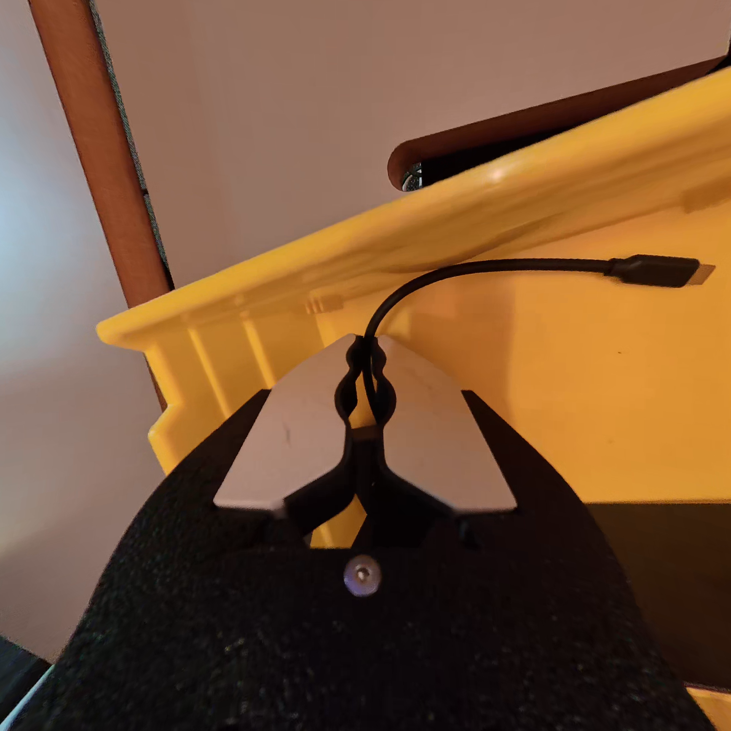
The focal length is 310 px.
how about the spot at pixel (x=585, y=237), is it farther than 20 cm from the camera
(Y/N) N
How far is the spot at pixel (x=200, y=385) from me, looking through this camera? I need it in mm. It's 109 mm away.
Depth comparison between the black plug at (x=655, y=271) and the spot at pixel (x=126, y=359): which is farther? The spot at pixel (x=126, y=359), it's more distant.
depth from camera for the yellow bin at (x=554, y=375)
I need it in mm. About 144 mm.
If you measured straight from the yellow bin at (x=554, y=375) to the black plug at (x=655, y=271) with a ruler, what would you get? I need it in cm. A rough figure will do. 5 cm or so.
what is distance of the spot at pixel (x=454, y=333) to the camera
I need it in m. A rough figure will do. It's 0.15 m away.
